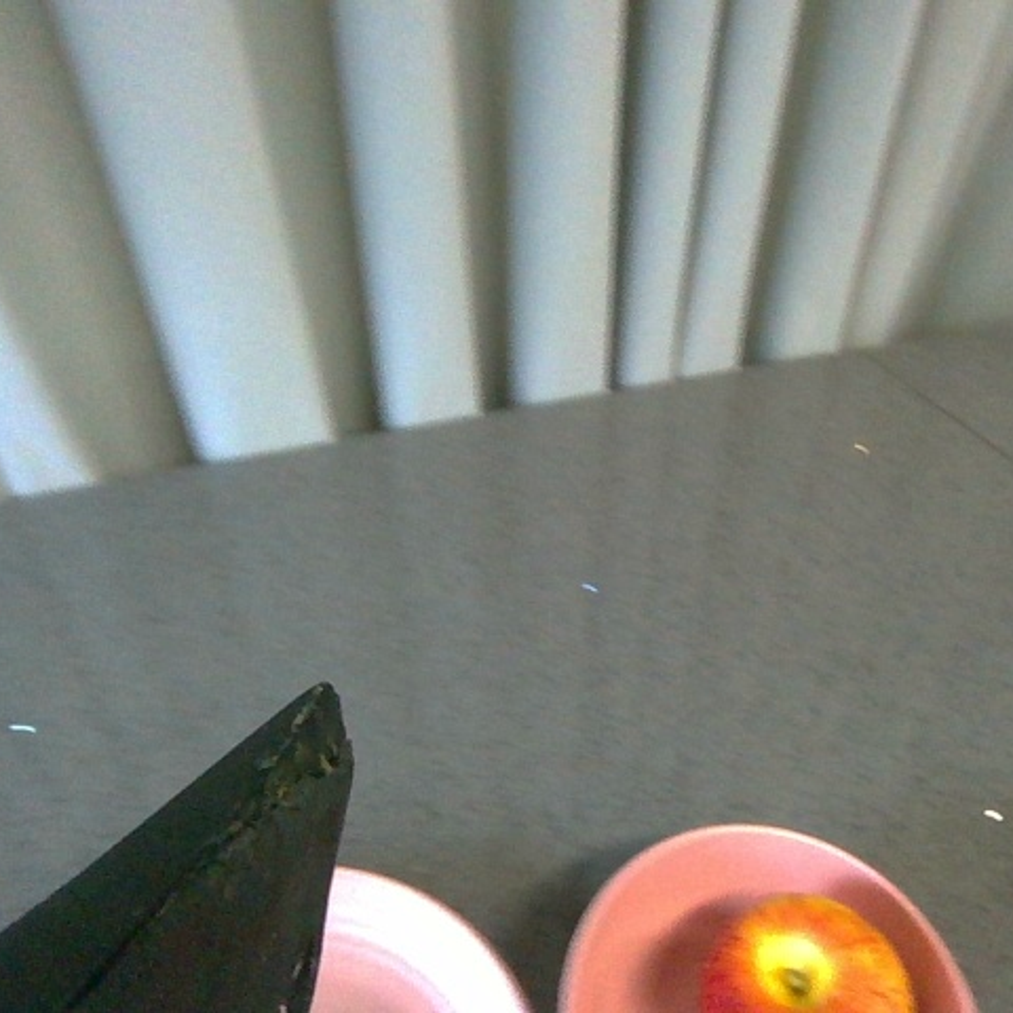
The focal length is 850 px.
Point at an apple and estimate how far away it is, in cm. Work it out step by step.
Location: (798, 950)
Edges: (712, 953), (897, 953)
Span in pixels = 897 − 712 = 185 px
Physical span ≈ 6.0 cm
Distance from the camera = focal length × physical span / span in pixels = 850 × 6.0 / 185 = 27.6 cm
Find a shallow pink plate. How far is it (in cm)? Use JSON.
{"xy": [646, 933], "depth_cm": 30.5}
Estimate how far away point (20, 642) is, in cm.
43.9
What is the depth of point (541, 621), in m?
0.478
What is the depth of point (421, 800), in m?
0.379
